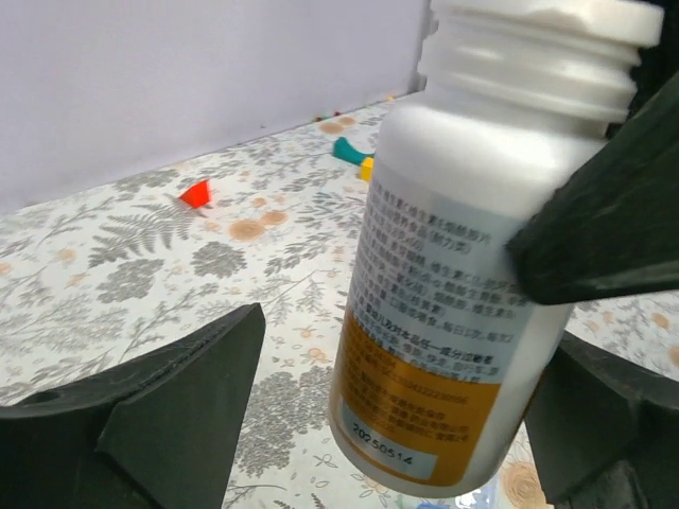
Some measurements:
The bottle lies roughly 8.6 centimetres from the fingertips.
